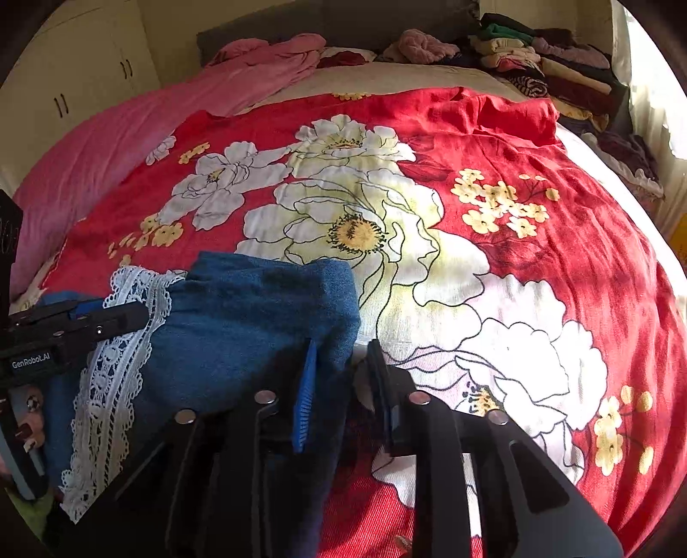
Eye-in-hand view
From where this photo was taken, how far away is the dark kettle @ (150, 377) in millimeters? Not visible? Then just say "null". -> null
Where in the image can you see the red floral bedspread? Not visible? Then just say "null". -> (494, 301)
